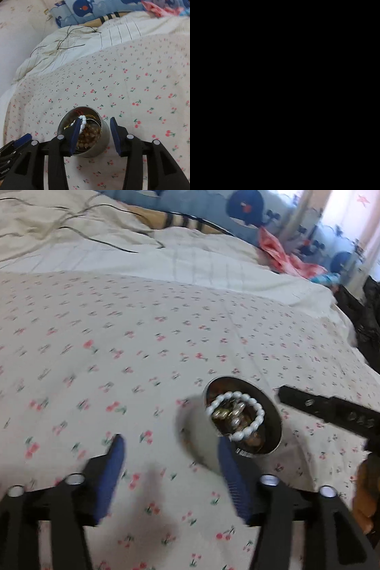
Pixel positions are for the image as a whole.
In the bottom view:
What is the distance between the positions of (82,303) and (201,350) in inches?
7.84

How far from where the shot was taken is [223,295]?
1.485 ft

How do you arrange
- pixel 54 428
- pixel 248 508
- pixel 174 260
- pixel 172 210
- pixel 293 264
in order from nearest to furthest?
1. pixel 248 508
2. pixel 54 428
3. pixel 174 260
4. pixel 172 210
5. pixel 293 264

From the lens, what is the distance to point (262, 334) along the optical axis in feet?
1.34

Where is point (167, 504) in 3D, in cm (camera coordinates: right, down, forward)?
(-1.7, 10.4, 15.4)

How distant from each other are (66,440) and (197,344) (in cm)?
22.7

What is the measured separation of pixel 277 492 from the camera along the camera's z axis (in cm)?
6.8

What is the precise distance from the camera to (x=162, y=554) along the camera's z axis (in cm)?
12.4

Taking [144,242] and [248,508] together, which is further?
[144,242]

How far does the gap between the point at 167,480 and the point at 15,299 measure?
350 millimetres

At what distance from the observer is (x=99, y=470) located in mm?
77

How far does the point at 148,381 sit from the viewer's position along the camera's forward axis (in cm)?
23.4

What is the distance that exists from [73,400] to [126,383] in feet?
0.20

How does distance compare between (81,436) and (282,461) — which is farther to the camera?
(282,461)

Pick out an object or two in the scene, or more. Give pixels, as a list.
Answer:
- white bead bracelet [235, 414]

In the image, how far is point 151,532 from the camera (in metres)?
0.13

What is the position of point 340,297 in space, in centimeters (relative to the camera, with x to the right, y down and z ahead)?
(81.7, -44.0, 84.9)

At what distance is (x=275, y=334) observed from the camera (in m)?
0.43
